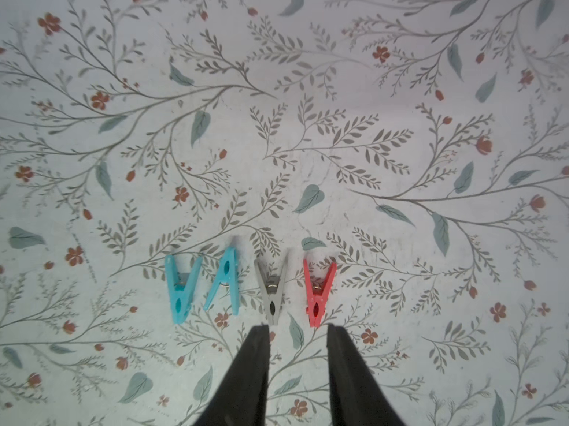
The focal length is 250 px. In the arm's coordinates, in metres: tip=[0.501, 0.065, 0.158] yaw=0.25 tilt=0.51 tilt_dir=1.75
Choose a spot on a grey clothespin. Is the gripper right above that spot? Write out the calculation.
Grey clothespin: at (272, 283)
Going straight down, the gripper lands at: (293, 266)
Error right in the picture: about -0.020 m
Error up in the picture: about -0.015 m
Picture right, in the arm's axes = (cos(yaw), sin(yaw)) = (cos(0.25), sin(0.25)) = (0.969, 0.247)
Picture up, in the arm's axes = (-sin(yaw), cos(yaw)) = (-0.247, 0.969)
Move = error right * picture right + error up * picture up = -0.020 * (0.969, 0.247) + (-0.015) * (-0.247, 0.969) = (-0.016, -0.019) m
Goal = tip + move = (0.501, 0.065) + (-0.016, -0.019) = (0.485, 0.046) m
Distance to move = sqrt((-0.016)^2 + (-0.019)^2) = 0.025 m
Lined up (within 0.02 m)? 0.025 >= 0.02, so no
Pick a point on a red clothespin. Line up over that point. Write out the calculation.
Red clothespin: at (316, 298)
Going straight down, the gripper lands at: (293, 266)
Error right in the picture: about 0.020 m
Error up in the picture: about -0.025 m
Picture right, in the arm's axes = (cos(yaw), sin(yaw)) = (cos(0.25), sin(0.25)) = (0.969, 0.247)
Picture up, in the arm's axes = (-sin(yaw), cos(yaw)) = (-0.247, 0.969)
Move = error right * picture right + error up * picture up = 0.020 * (0.969, 0.247) + (-0.025) * (-0.247, 0.969) = (0.026, -0.019) m
Goal = tip + move = (0.501, 0.065) + (0.026, -0.019) = (0.527, 0.046) m
Distance to move = sqrt(0.026^2 + (-0.019)^2) = 0.032 m
Lined up before the move (within 0.02 m)? 0.032 >= 0.02, so no
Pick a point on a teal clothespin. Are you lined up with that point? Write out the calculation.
Teal clothespin: at (225, 275)
Going straight down, the gripper lands at: (293, 266)
Error right in the picture: about -0.061 m
Error up in the picture: about -0.005 m
Picture right, in the arm's axes = (cos(yaw), sin(yaw)) = (cos(0.25), sin(0.25)) = (0.969, 0.247)
Picture up, in the arm's axes = (-sin(yaw), cos(yaw)) = (-0.247, 0.969)
Move = error right * picture right + error up * picture up = -0.061 * (0.969, 0.247) + (-0.005) * (-0.247, 0.969) = (-0.058, -0.020) m
Goal = tip + move = (0.501, 0.065) + (-0.058, -0.020) = (0.443, 0.045) m
Distance to move = sqrt((-0.058)^2 + (-0.020)^2) = 0.061 m
Lined up (within 0.02 m)? 0.061 >= 0.02, so no
